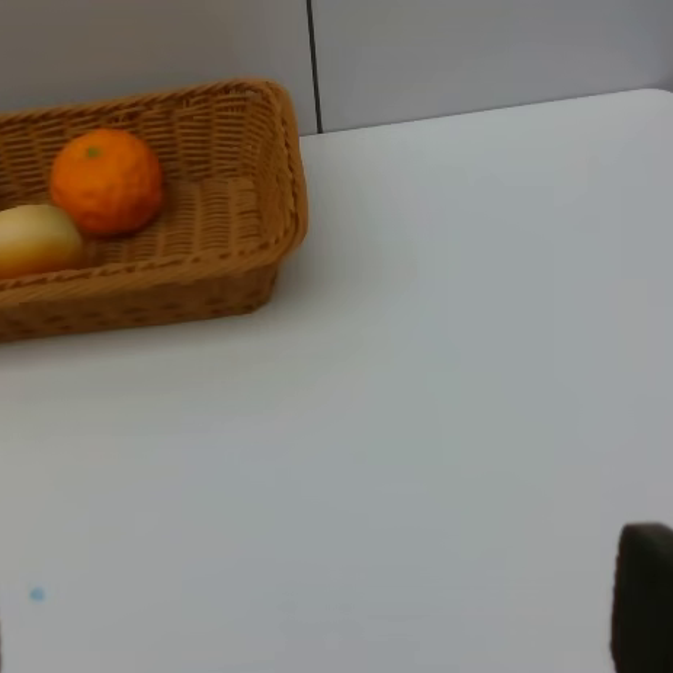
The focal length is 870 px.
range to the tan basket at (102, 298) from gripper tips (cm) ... 40.8
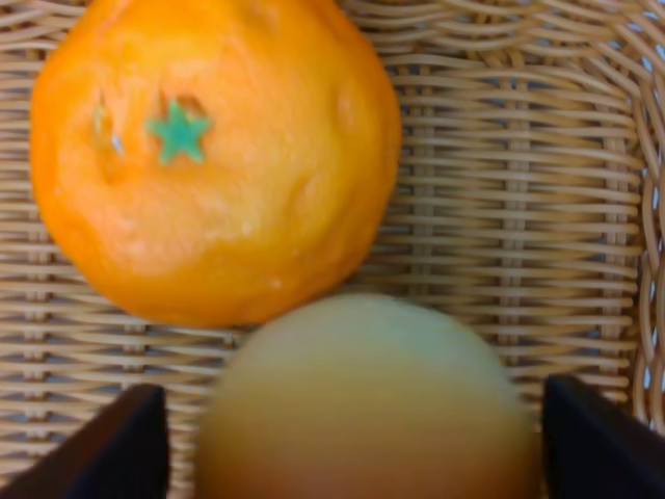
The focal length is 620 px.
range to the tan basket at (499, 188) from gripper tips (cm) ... 7.9
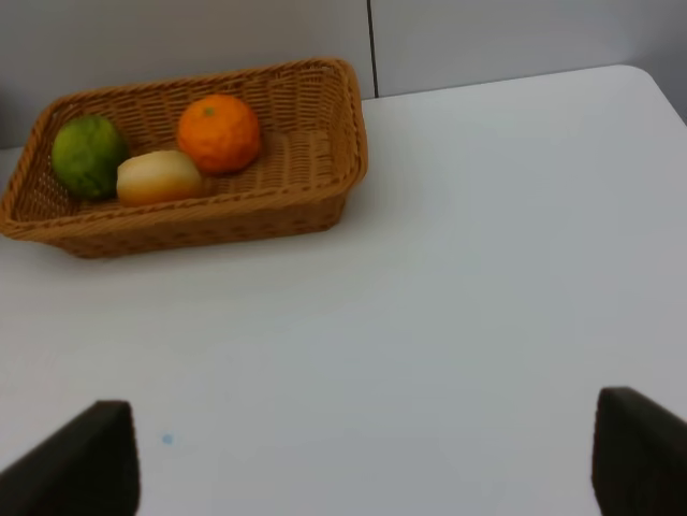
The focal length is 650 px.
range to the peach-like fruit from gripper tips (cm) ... 42.4
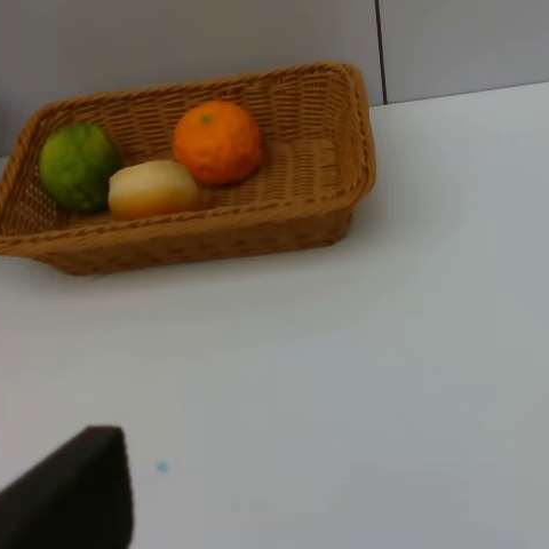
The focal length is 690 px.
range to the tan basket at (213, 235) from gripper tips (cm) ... 40.8
